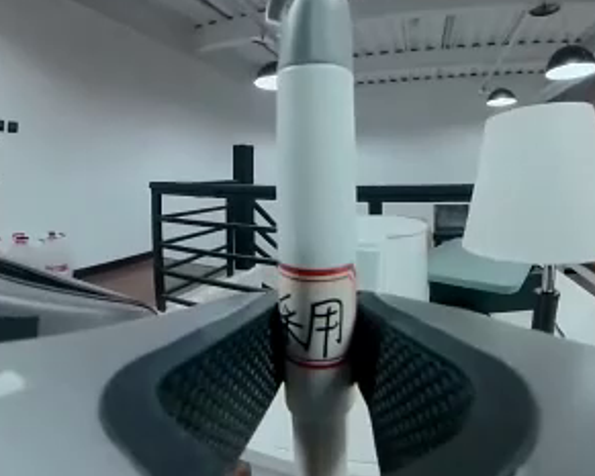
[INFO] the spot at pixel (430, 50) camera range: 382.8 cm
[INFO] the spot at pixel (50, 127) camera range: 220.4 cm
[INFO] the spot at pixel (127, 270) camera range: 313.0 cm
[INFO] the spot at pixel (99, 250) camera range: 293.7 cm
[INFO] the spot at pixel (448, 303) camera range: 58.9 cm
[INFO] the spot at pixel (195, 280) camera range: 192.2 cm
